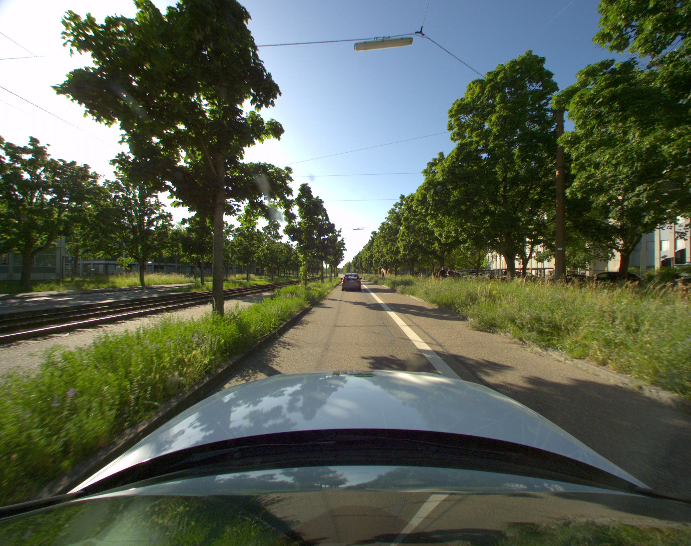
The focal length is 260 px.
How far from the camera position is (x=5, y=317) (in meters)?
9.11

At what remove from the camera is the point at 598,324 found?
463cm

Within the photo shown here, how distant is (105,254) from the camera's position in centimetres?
3114

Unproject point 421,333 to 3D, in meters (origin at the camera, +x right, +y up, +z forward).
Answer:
(1.79, -1.53, 6.52)

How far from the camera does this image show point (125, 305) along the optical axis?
13.3m

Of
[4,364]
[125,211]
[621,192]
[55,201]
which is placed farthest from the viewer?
[125,211]

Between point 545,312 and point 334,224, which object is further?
point 334,224

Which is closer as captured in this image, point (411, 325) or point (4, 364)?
point (4, 364)

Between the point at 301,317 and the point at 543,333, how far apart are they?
6812 mm

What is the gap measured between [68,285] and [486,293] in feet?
135

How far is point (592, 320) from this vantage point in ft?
15.7

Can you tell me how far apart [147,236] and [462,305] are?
35.9 metres

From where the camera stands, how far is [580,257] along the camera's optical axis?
40642 millimetres

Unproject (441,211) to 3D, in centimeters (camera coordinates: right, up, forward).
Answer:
(625, 409, 1778)

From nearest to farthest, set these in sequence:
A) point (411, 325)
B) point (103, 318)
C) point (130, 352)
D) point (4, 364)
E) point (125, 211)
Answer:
point (130, 352), point (4, 364), point (411, 325), point (103, 318), point (125, 211)

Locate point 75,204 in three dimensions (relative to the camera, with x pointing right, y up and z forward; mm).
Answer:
(-26105, 6283, 24565)

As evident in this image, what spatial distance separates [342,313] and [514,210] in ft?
52.9

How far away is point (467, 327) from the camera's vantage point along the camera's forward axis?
6.98m

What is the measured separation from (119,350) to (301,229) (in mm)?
13586

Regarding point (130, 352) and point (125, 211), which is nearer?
point (130, 352)

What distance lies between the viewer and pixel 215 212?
6160 mm

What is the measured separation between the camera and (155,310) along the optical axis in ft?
37.0

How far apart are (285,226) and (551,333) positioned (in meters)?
14.9
